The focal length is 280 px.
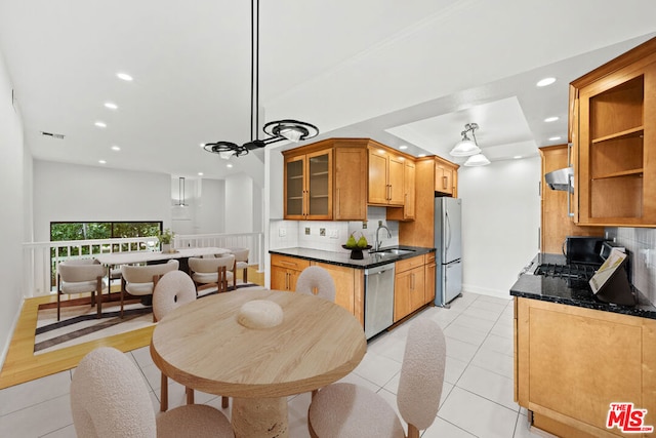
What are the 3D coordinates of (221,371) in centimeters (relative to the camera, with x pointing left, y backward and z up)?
(39, -102, -56)

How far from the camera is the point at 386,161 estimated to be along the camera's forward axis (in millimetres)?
3525

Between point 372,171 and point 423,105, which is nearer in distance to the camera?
point 423,105

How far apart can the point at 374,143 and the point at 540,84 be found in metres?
1.70

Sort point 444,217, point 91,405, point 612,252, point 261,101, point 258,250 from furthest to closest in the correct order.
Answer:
point 258,250 > point 444,217 > point 261,101 > point 612,252 > point 91,405

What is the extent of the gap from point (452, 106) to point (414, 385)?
1899 mm

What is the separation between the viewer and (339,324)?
1.46 m

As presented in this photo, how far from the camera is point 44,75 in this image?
99.5 inches

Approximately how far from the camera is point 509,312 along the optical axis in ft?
12.5

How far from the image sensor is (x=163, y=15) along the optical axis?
1.81 m

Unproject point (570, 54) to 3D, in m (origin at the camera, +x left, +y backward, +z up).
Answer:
(-1.30, -1.48, 0.88)

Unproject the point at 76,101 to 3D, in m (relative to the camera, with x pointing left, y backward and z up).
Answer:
(2.80, -3.06, 1.31)

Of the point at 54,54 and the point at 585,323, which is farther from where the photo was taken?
the point at 54,54

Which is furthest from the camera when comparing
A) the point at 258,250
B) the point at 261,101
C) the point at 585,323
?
the point at 258,250

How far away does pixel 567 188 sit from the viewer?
7.60 feet

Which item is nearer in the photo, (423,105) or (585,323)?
(585,323)

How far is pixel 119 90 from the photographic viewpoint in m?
2.84

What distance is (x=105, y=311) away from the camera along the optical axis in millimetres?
3766

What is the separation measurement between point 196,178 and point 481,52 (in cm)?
904

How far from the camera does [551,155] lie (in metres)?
3.16

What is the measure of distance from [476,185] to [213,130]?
432 centimetres

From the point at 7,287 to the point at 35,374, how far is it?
3.43 feet

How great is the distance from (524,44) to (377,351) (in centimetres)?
265
